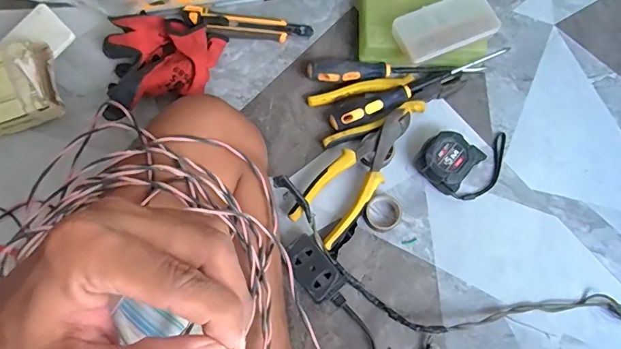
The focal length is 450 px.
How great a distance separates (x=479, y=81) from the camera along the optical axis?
2.031 feet

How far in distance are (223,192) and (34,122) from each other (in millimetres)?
312

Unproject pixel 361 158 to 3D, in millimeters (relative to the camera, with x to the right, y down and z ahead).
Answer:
(65, -20, 568)

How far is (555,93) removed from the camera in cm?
61.6

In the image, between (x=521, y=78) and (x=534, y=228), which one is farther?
(x=521, y=78)

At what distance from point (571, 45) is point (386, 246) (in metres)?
0.40

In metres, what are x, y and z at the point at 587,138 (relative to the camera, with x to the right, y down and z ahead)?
(0.371, -0.049, 0.597)

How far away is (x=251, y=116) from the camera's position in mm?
604

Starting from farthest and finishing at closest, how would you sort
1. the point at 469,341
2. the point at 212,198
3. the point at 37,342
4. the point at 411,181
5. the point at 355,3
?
the point at 355,3
the point at 411,181
the point at 469,341
the point at 212,198
the point at 37,342

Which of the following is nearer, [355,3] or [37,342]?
[37,342]

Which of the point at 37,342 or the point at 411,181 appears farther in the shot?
the point at 411,181

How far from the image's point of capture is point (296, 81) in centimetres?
61.5

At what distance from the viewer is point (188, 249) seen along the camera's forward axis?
0.599ft

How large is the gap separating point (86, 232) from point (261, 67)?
1.614 feet

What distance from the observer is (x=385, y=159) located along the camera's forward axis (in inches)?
22.28

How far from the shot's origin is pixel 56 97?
0.57 metres

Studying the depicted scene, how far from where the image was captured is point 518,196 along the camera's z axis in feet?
1.88

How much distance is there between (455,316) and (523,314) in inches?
3.15

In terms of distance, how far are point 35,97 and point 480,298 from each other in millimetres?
588

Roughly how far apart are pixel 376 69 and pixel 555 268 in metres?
0.34

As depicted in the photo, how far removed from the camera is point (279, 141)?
592 mm

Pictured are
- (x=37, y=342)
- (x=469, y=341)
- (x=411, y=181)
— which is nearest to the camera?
(x=37, y=342)

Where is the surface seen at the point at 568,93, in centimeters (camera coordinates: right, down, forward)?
(35.7, -11.3, 61.8)
